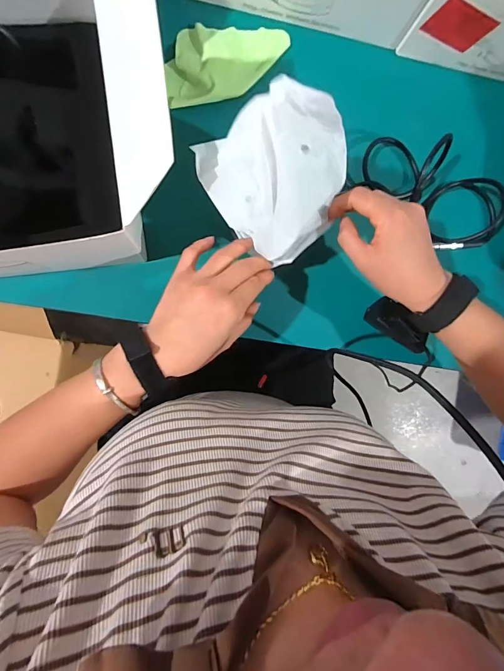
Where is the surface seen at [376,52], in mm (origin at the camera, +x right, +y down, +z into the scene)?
(161, -367, 474)

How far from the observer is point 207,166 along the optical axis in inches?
11.73

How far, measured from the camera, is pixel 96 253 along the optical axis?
366mm

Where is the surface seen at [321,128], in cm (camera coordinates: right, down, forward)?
(5.2, -15.4, 27.0)

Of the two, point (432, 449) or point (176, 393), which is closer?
point (176, 393)

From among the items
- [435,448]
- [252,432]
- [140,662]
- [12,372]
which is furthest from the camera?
[435,448]

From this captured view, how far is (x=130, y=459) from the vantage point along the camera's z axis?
0.260m

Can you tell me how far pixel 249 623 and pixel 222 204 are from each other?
0.917ft

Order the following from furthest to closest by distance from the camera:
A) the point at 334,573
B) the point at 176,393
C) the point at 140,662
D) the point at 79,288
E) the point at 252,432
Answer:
the point at 176,393
the point at 79,288
the point at 252,432
the point at 334,573
the point at 140,662

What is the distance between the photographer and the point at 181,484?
9.76 inches

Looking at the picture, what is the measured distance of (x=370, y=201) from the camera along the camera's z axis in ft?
1.095

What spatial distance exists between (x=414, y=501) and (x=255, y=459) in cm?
12.4

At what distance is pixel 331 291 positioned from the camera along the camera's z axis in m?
0.454

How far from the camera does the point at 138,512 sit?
228 millimetres

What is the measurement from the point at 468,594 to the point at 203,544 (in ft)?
0.562

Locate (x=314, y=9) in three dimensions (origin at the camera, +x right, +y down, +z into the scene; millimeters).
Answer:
(72, -380, 424)

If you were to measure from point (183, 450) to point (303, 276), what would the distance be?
0.879 feet

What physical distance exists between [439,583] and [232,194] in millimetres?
302

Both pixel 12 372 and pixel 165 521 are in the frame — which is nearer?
pixel 165 521

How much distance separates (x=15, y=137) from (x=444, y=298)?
0.414m

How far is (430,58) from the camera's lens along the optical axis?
462 mm

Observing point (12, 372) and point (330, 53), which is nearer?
point (330, 53)

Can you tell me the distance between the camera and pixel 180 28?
42.5cm
